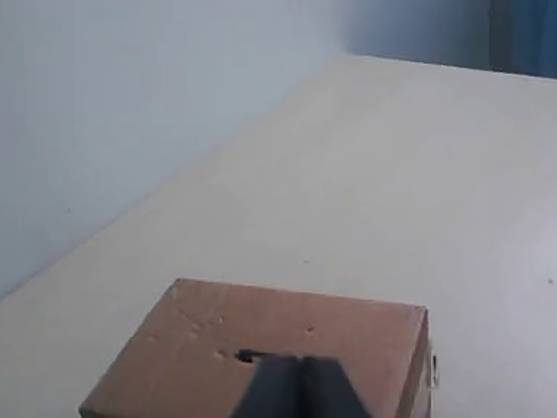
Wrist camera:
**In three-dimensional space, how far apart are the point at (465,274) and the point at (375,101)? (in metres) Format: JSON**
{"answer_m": 0.388}

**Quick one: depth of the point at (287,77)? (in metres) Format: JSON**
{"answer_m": 1.043}

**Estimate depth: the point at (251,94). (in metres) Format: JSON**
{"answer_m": 0.989}

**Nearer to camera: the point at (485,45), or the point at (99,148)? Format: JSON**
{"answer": "point at (99,148)"}

